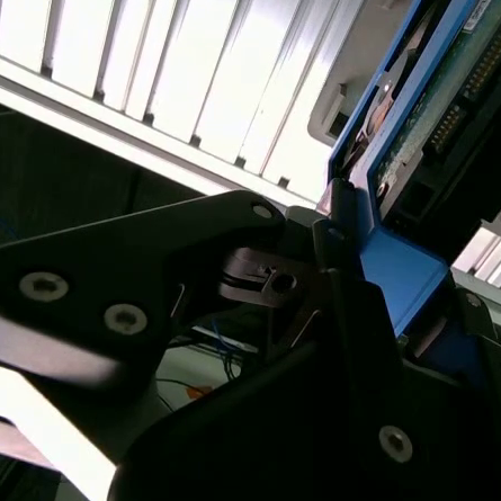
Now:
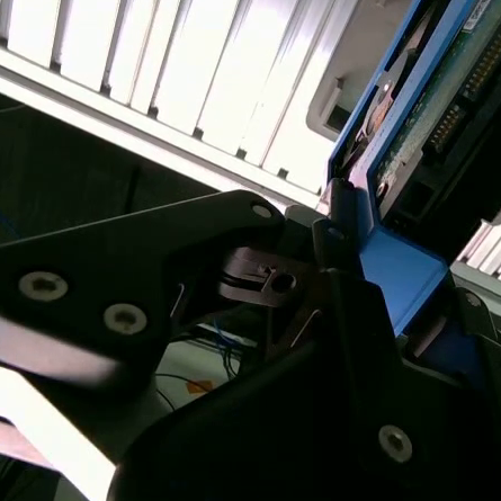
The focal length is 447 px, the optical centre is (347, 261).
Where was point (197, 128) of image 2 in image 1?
[194, 136]
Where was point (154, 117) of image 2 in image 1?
[150, 124]
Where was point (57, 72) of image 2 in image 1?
[49, 77]
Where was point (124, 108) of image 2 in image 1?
[118, 115]
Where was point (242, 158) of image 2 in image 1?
[241, 166]
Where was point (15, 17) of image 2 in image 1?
[3, 19]
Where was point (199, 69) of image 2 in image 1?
[196, 74]
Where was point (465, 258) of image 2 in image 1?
[473, 269]
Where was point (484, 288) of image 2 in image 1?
[491, 300]
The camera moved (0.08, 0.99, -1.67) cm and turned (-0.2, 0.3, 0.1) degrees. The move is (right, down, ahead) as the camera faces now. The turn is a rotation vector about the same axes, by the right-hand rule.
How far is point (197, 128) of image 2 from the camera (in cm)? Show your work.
Same point in image 1: (194, 136)
Lens distortion: small
Without the rotation = (194, 136) rotated by (0.2, -0.3, -0.1) degrees = (191, 134)
Disparity in x = 191 - 197 = -6 px, too small to triangulate
Depth by eye ≈ 38.5 cm
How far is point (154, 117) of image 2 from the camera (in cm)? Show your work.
Same point in image 1: (150, 124)
Lens distortion: small
Without the rotation = (150, 124) rotated by (0.2, -0.3, -0.1) degrees = (147, 122)
Disparity in x = 147 - 154 = -7 px, too small to triangulate
Depth by eye ≈ 38.0 cm
